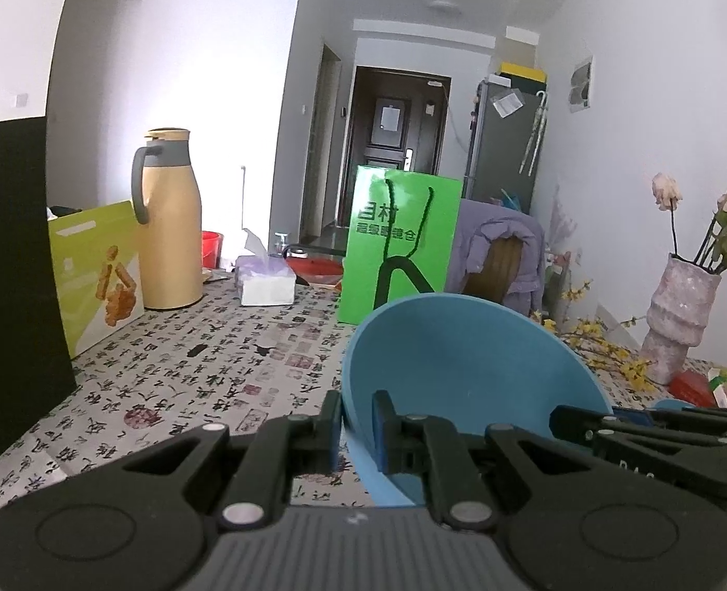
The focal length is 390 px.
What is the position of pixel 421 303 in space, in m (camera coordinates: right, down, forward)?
(0.035, 0.005, 0.234)

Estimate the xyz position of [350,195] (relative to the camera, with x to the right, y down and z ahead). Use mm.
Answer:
(-170, -1346, 5138)

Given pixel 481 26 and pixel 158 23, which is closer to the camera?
pixel 158 23

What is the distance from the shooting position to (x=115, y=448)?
34.2cm

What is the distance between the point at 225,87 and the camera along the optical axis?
8.901 feet

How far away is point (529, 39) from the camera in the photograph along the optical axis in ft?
10.34

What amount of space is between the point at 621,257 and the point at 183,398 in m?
1.80

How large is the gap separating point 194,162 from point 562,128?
296.5 centimetres

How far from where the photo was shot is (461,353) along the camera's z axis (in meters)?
0.25

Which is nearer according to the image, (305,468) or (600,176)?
(305,468)

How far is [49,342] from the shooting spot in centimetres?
35.5

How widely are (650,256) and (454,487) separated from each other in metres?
1.67

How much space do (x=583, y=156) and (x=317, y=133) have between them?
3001 mm

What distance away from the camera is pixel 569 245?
2.14m

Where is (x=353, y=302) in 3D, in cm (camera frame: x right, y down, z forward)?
(-1.9, 1.3, 71.7)

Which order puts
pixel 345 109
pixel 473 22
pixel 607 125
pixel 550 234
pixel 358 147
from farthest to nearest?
1. pixel 358 147
2. pixel 345 109
3. pixel 473 22
4. pixel 550 234
5. pixel 607 125

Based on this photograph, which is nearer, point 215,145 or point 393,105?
point 215,145

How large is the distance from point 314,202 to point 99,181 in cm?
246.0

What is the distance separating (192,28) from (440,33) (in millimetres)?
3033

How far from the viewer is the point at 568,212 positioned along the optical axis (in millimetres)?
2248

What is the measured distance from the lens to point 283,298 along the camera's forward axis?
75.5 centimetres

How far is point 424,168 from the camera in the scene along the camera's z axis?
197.40 inches

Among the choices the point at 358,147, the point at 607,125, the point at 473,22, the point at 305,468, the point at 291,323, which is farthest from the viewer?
the point at 358,147
